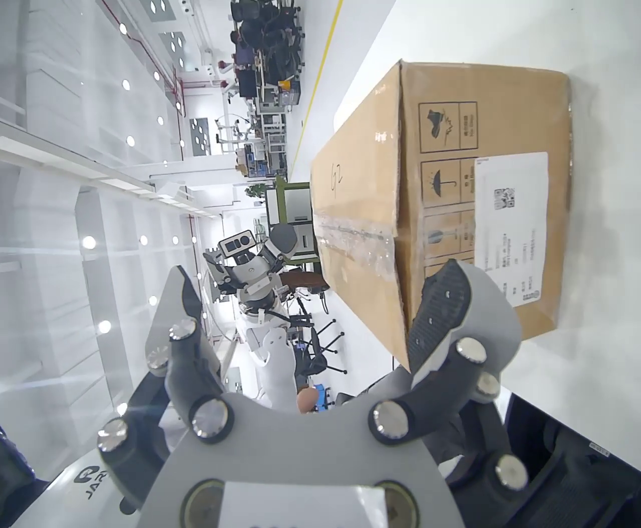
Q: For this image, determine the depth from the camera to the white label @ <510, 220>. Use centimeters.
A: Somewhere near 18.3 cm.
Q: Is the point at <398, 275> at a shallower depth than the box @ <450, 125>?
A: No
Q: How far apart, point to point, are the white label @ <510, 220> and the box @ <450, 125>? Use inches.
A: ~3.6 in
